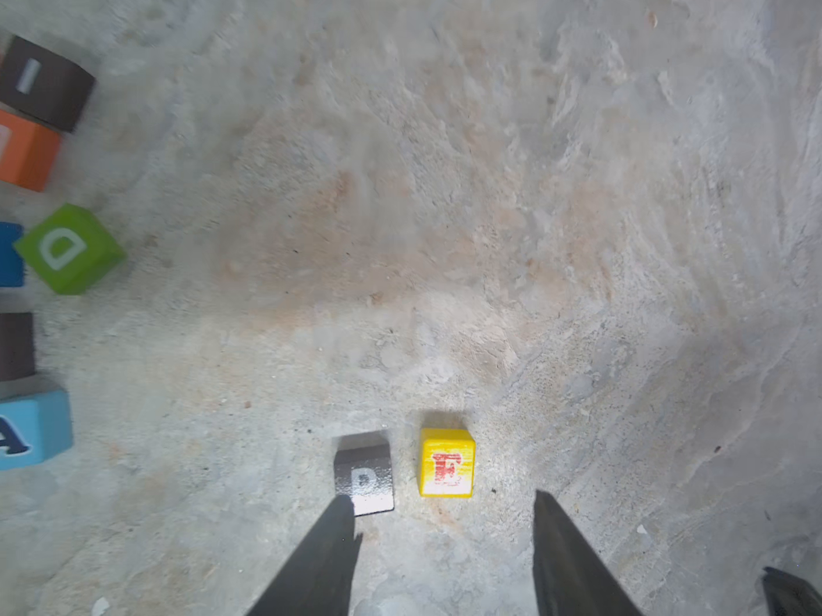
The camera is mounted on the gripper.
### If I want the fingers aimed exactly at the green block seen at (68, 248), how do I shift them without going forward? (in inches) Reply in plain English.
7.0 inches left and 0.8 inches up should do it.

### For this frame, decide whether the end effector is aligned with the yellow block seen at (445, 445) to within 1.5 inches.
No

### Would moving the gripper 2.4 inches in its pointing direction leave it still before the yellow block seen at (445, 445)?
Yes

